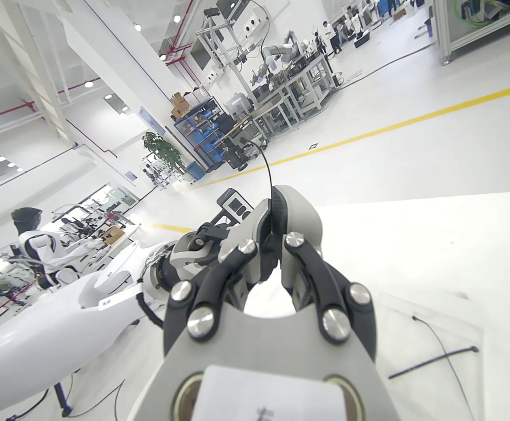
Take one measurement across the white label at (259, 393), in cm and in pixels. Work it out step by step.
Real span ~ 3.7 cm
Edges: (199, 393), (342, 393)
Apparent span = 342 - 199 = 143 px
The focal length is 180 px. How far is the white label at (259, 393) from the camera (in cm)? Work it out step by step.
Depth = focal length * real span / apparent span = 180 * 3.7 / 143 = 4.7 cm
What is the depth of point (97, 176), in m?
5.369
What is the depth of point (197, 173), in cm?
514.6
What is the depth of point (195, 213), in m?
3.392
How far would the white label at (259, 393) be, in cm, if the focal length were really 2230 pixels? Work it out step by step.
Depth = focal length * real span / apparent span = 2230 * 3.7 / 143 = 57.7 cm
